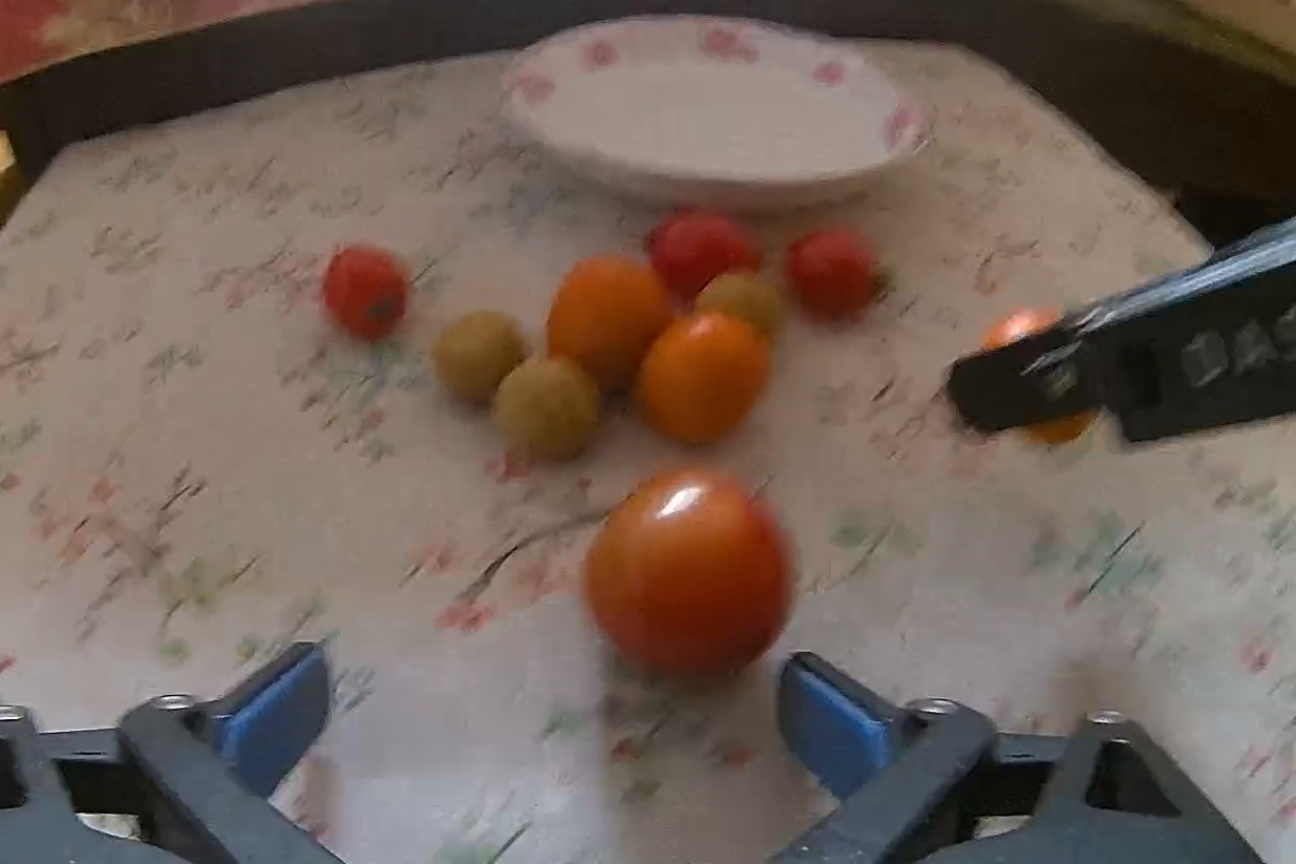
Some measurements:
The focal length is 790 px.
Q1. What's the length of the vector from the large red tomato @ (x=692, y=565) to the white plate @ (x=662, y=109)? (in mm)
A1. 267

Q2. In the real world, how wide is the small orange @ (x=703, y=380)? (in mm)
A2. 30

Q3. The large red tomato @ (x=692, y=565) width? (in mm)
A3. 41

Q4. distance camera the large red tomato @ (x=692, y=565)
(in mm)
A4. 140

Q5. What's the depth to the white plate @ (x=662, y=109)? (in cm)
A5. 33.1

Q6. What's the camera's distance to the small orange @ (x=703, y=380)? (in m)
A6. 0.194

